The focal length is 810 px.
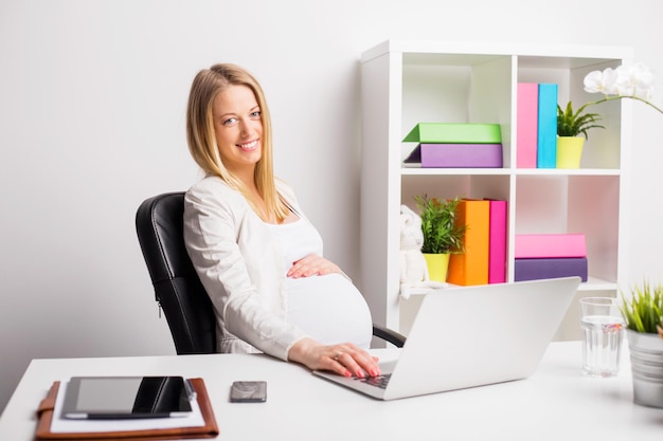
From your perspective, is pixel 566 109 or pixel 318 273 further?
pixel 566 109

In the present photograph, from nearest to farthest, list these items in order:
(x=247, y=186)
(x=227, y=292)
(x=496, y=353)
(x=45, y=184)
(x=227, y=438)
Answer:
1. (x=227, y=438)
2. (x=496, y=353)
3. (x=227, y=292)
4. (x=247, y=186)
5. (x=45, y=184)

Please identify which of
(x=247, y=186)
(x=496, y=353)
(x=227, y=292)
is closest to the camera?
(x=496, y=353)

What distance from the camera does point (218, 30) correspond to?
9.46 ft

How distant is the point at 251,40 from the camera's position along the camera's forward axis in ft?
9.55

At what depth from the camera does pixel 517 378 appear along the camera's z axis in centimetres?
142

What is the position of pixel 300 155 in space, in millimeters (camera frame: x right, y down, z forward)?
(-115, -238, 2984)

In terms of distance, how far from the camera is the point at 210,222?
6.33ft

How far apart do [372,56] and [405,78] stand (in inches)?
10.4

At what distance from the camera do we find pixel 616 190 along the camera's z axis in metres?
2.91

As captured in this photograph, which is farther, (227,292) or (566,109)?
(566,109)

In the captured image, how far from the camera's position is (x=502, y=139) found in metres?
2.85

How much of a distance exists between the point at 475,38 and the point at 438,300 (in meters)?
2.09

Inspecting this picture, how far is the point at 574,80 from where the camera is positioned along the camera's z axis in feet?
10.3

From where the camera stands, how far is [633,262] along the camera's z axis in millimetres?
3330

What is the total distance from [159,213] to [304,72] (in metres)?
1.16

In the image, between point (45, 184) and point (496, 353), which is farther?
point (45, 184)

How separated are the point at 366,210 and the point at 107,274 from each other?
953mm

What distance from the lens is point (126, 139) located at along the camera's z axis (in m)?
2.84

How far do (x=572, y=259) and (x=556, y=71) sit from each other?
2.54 ft

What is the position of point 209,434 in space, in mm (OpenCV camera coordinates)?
(-168, 293, 1110)

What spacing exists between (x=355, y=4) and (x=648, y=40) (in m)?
1.23

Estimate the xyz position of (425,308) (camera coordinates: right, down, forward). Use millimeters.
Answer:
(140, 131, 1206)
